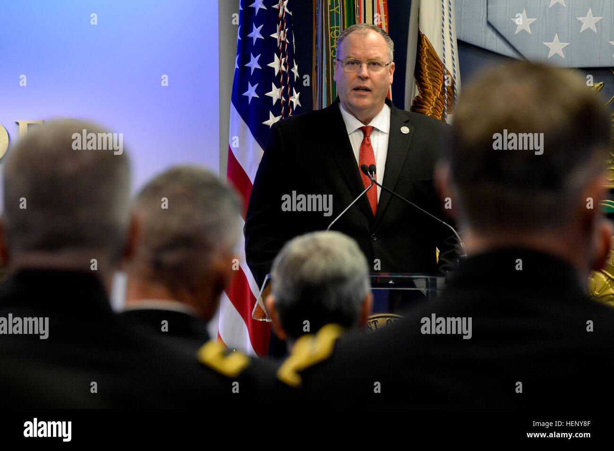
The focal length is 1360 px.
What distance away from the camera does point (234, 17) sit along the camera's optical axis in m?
9.09

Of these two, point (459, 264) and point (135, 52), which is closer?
point (459, 264)

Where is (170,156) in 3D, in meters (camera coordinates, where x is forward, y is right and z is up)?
(9.28, -0.93, 0.47)

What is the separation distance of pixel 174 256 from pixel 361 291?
693mm

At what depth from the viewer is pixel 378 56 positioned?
5.85 m

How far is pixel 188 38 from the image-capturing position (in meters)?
9.30

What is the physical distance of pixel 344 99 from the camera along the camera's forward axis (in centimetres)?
583

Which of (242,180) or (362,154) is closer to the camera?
(362,154)

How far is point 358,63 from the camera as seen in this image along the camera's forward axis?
5805 mm

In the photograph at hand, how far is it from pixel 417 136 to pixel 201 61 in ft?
12.2

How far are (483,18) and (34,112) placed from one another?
10.7 ft

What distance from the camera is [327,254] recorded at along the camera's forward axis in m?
2.37

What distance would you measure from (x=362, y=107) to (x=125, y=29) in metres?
4.03

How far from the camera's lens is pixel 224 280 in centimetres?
183

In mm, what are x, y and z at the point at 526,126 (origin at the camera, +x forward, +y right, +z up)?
(1378, 223, 100)

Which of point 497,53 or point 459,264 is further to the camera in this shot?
point 497,53

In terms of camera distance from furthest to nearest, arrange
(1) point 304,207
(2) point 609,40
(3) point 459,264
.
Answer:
1. (2) point 609,40
2. (1) point 304,207
3. (3) point 459,264

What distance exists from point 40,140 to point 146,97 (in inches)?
307

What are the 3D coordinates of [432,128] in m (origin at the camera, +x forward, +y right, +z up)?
(5.95, 0.55, 0.43)

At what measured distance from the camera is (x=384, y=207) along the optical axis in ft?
17.5

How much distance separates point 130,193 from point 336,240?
79 cm

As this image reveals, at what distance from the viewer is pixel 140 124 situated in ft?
30.7

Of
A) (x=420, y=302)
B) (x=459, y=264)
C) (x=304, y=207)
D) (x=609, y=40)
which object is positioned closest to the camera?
(x=459, y=264)
